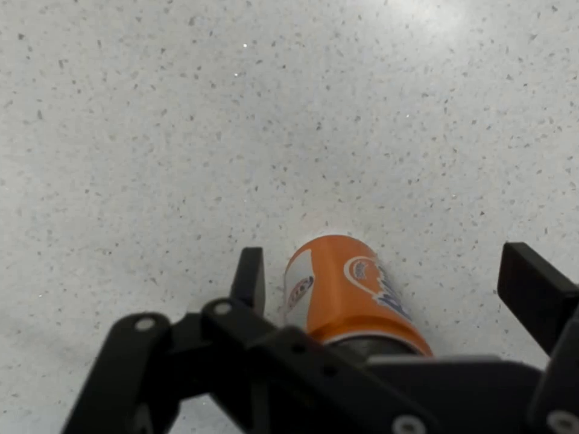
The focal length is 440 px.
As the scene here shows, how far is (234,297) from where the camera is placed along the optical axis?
0.12 m

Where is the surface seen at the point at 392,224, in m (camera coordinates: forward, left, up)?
(0.248, -0.058, -0.004)

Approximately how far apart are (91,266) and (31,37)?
122 mm

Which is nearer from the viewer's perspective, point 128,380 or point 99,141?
point 128,380

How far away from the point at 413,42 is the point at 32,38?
0.19m

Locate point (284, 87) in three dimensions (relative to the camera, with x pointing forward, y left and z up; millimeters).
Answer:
(229, 2, 67)

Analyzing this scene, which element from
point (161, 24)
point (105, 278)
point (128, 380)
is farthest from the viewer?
point (105, 278)

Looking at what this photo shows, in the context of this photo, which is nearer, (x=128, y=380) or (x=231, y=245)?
(x=128, y=380)

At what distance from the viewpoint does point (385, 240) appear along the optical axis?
25.0 centimetres

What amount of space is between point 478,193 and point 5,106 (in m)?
0.25

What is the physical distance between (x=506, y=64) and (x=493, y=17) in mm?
24

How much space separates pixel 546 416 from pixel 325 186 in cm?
17.9

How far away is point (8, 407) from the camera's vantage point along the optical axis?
0.27m

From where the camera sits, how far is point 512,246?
15.2 centimetres

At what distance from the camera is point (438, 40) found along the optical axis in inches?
8.81

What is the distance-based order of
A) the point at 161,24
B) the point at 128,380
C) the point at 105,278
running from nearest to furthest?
the point at 128,380, the point at 161,24, the point at 105,278

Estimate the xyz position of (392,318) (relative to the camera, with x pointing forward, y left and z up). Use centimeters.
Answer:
(15.9, -3.7, -3.7)

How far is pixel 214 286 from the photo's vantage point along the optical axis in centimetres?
25.5

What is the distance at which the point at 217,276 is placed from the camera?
25.4 cm

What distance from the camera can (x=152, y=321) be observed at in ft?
0.36

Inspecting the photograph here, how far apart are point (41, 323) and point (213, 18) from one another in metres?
0.20

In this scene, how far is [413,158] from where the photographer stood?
239 millimetres
